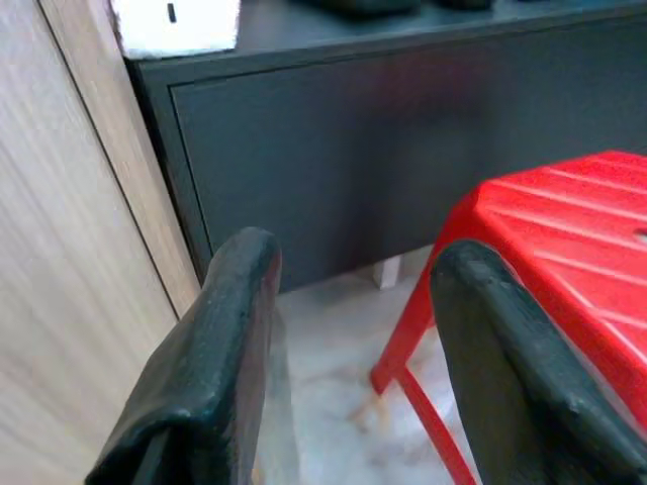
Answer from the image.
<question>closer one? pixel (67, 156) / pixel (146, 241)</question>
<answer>Pixel (67, 156).</answer>
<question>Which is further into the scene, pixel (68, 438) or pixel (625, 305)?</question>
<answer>Pixel (68, 438).</answer>
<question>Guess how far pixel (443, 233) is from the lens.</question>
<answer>50.2 centimetres.</answer>
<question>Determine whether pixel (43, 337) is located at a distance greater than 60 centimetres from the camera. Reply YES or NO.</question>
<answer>NO.</answer>
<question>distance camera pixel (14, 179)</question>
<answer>20.4 centimetres.</answer>
